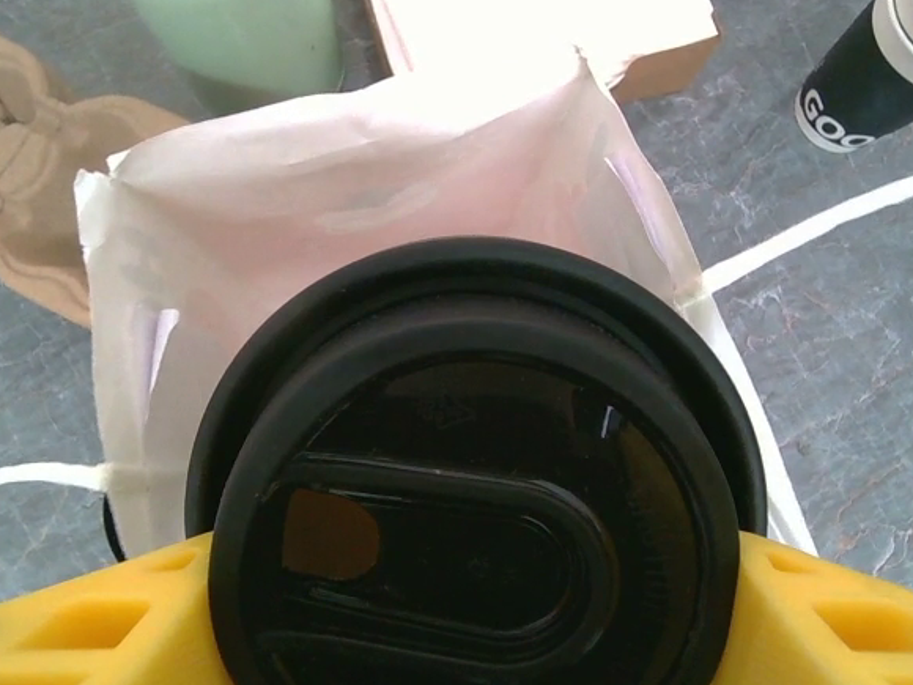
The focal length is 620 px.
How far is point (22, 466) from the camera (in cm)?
36.2
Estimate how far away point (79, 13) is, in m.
0.412
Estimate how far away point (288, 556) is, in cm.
8.0
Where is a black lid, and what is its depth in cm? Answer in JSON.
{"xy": [465, 485], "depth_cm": 7.9}
